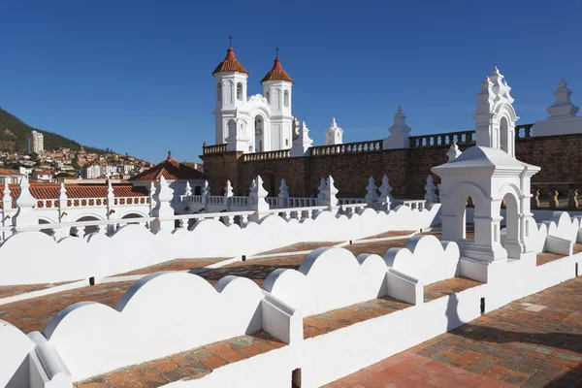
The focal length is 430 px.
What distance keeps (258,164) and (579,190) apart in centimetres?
1893

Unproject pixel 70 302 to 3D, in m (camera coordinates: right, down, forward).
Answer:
(-2.84, 1.39, 5.48)

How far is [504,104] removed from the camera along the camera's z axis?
13086 millimetres

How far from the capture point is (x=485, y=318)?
580cm

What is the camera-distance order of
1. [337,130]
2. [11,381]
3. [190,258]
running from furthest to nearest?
[337,130] > [190,258] > [11,381]

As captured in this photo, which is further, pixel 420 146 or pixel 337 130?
pixel 337 130

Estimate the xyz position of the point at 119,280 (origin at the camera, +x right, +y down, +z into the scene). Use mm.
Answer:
(-2836, 1438, 7062)

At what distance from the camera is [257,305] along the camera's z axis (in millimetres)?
4078

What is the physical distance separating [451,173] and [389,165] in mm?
14007

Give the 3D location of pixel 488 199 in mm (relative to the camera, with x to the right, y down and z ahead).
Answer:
(2934, 79, 6336)

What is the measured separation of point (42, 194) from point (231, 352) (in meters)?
25.8

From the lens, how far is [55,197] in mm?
25328

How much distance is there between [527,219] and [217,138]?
29025 mm

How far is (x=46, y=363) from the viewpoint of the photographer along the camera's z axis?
8.93 feet

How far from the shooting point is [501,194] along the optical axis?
21.5 feet

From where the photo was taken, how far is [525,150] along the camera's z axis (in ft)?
52.1

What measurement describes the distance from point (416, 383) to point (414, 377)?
0.45ft

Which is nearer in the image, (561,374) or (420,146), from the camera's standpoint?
(561,374)

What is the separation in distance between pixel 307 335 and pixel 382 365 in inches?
39.7

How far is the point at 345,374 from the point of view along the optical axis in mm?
4191

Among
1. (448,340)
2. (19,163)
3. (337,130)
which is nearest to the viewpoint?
(448,340)

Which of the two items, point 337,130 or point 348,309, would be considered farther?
point 337,130

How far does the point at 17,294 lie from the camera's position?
567 centimetres
